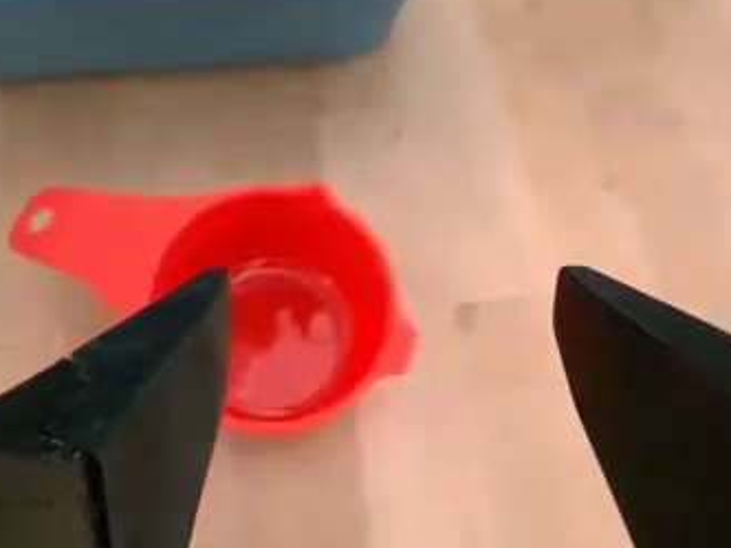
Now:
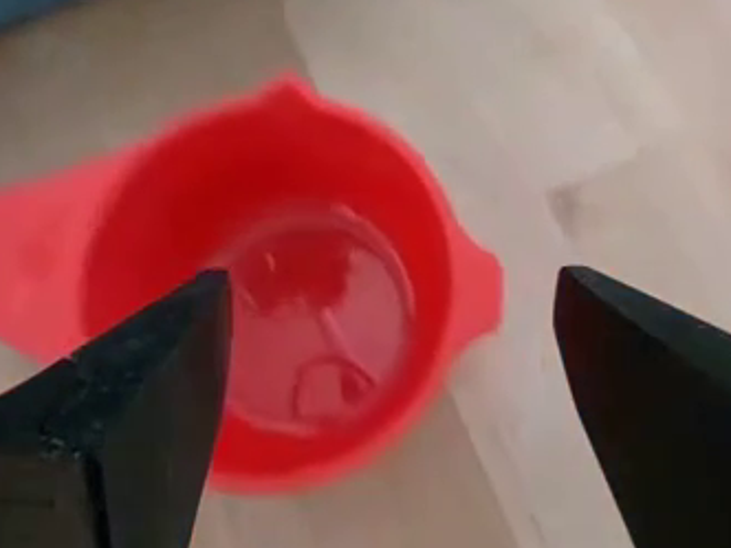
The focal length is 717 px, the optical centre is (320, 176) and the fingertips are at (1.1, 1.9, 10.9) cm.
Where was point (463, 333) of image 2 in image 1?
[381, 371]
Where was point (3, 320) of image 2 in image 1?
[97, 281]
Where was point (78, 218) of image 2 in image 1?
[159, 229]
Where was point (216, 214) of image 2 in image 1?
[241, 253]
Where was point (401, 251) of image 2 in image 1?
[353, 312]
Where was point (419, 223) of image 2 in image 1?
[376, 295]
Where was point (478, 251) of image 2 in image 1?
[410, 321]
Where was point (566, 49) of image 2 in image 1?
[494, 211]
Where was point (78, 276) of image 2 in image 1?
[155, 268]
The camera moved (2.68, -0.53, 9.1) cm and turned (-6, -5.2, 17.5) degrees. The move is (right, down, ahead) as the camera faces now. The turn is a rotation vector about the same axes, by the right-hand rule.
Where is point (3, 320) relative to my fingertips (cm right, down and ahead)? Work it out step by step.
Same point in image 1: (97, 281)
Lens distortion: small
Without the rotation = (97, 281) rotated by (6, 5.2, -17.5) degrees = (197, 255)
Parallax in x = 197 - 3 = 194 px
Pixels from centre = 197 - 320 = -123 px
Depth = (focal length × move right - pixels from centre × move ahead) / parallax = (717 × 2.68 - (-123) × 9.1) / 194 = (1921.56 - (-1119.3)) / 194 = 3040.86 / 194 = 15.7 cm
Right of the camera = (x - centre x) × depth / focal length = (3 - 320) × 15.7 / 717 = -6.9 cm
Down from the camera = (y - centre y) × depth / focal length = (320 - 176) × 15.7 / 717 = 3.2 cm
Offset = (right, down, depth) - fingertips = (-6.9, 3.2, 15.7) - (1.1, 1.9, 10.9) = (-8.0, 1.3, 4.8) cm
Is that point where the fingertips would close? no
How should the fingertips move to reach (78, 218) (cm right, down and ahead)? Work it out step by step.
Same point in image 1: (159, 229)
Lens distortion: small
Without the rotation = (159, 229) rotated by (6, 5.2, -17.5) degrees = (237, 190)
Parallax in x = 237 - 78 = 159 px
Pixels from centre = 237 - 320 = -83 px
Depth = (focal length × move right - pixels from centre × move ahead) / parallax = (717 × 2.68 - (-83) × 9.1) / 159 = (1921.56 - (-755.3)) / 159 = 2676.86 / 159 = 16.8 cm
Right of the camera = (x - centre x) × depth / focal length = (78 - 320) × 16.8 / 717 = -5.7 cm
Down from the camera = (y - centre y) × depth / focal length = (218 - 176) × 16.8 / 717 = 1.0 cm
Offset = (right, down, depth) - fingertips = (-5.7, 1.0, 16.8) - (1.1, 1.9, 10.9) = (-6.8, -0.9, 5.9) cm
Is that point where the fingertips would close? no
